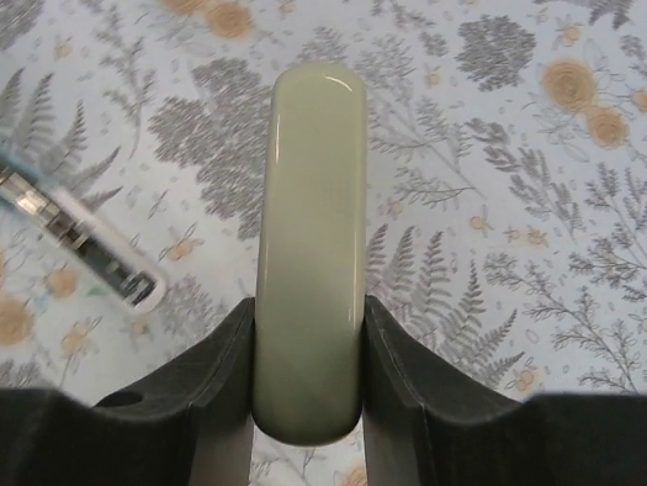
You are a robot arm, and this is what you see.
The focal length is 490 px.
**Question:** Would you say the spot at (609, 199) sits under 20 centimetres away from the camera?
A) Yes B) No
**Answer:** B

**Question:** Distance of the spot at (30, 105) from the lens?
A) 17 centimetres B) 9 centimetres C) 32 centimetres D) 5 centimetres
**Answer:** C

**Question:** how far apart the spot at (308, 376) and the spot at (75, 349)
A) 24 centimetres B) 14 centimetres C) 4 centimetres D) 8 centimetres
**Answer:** A

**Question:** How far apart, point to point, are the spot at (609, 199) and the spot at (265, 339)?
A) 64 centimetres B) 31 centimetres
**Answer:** B

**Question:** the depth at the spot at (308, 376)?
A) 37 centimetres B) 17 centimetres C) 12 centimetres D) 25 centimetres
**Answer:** C

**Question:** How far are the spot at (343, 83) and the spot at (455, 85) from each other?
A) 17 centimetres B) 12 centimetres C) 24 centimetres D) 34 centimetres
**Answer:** C

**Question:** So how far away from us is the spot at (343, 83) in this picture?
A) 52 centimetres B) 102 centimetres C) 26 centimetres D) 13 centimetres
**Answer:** D

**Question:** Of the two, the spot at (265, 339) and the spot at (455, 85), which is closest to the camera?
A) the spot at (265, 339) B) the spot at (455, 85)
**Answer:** A

